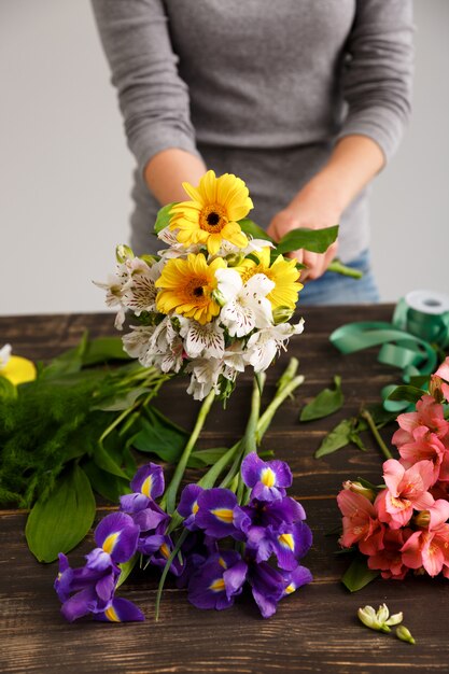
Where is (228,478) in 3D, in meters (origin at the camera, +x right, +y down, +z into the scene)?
(0.00, 0.14, 0.74)

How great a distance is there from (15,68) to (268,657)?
2232 mm

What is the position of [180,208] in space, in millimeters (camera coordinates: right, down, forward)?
(-38, -111, 639)

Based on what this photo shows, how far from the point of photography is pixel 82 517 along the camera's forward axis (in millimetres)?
745

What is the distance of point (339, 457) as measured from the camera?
84 cm

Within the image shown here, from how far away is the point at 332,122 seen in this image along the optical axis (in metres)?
1.37

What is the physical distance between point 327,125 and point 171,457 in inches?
30.7

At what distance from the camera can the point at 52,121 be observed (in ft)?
8.16

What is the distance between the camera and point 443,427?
2.24 feet

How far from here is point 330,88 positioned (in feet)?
4.39

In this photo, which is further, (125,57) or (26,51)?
(26,51)

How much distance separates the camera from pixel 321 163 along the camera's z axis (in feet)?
4.48

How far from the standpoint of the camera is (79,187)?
8.54 feet

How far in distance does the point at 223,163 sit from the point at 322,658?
0.96 m

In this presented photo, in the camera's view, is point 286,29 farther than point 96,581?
Yes

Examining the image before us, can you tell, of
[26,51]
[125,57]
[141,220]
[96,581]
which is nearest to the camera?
[96,581]

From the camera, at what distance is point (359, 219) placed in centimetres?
142

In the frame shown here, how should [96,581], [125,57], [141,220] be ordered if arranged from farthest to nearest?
[141,220], [125,57], [96,581]

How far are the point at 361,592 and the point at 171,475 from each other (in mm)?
246

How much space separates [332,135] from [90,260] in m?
1.55

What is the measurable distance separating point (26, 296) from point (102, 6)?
1.72 m

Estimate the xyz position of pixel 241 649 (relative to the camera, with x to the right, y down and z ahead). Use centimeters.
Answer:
(1, 25, 60)

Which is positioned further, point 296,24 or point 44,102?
point 44,102
